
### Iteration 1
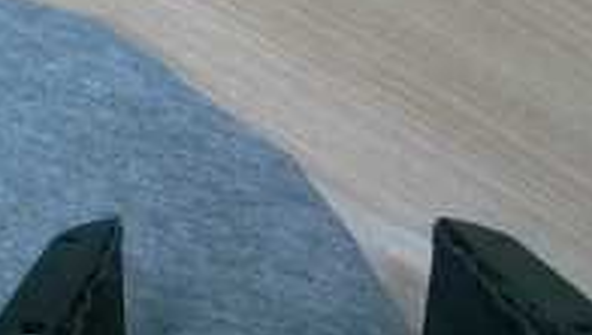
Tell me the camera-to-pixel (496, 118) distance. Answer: 13.3 cm.
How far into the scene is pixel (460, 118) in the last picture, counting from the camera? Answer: 13.2 cm.

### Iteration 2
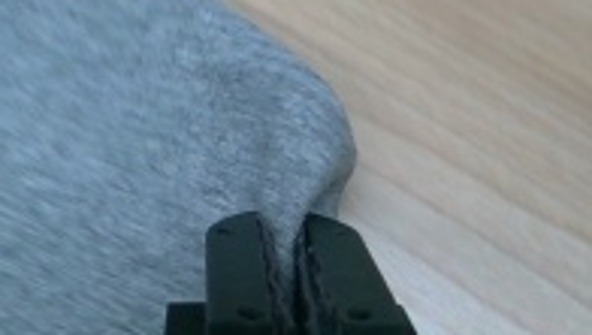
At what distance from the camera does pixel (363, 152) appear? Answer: 12.2 cm.

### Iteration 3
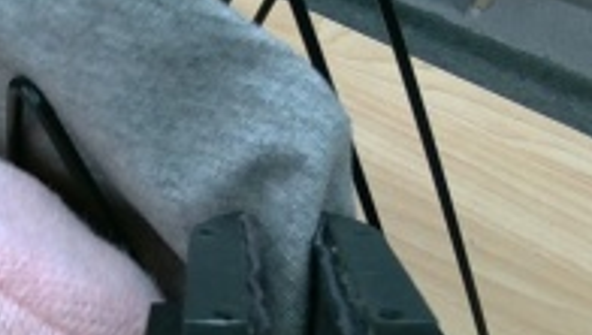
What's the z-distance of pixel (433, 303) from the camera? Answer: 28.8 cm.
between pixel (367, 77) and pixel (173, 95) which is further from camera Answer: Pixel (367, 77).
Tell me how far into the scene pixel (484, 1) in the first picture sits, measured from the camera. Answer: 14.1 cm.
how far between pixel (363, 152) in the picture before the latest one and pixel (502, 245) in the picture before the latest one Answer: 2.9 cm.
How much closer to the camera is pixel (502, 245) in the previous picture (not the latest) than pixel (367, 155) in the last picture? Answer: 23.2 cm.
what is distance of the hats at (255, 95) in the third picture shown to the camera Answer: 10.3 cm.
